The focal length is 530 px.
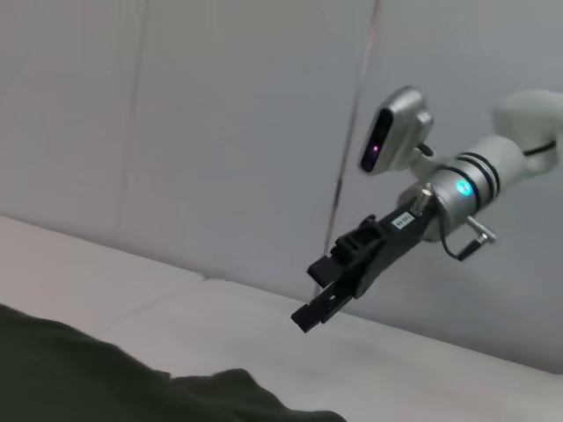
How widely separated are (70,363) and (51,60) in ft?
1.948

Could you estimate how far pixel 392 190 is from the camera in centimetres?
74.6

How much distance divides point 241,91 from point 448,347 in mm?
468

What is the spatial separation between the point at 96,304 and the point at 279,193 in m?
0.301

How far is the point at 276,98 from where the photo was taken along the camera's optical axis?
786 millimetres

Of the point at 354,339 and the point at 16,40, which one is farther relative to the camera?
the point at 16,40

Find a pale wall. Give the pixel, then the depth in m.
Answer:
[221,132], 0.823 m

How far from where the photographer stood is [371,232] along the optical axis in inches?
19.46

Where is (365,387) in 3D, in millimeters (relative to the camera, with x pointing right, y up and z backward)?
(95, -184, -571)

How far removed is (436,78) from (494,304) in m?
0.311

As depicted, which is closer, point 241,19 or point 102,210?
point 241,19

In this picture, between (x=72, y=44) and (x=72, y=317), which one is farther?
(x=72, y=44)

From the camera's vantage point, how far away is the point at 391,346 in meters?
0.696

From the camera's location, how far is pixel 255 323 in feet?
2.282

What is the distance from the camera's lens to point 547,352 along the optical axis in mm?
712

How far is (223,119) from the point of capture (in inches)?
32.23

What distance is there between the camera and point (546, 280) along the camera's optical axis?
2.297 ft

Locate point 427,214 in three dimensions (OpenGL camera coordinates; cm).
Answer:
(14.7, -0.1, -51.7)
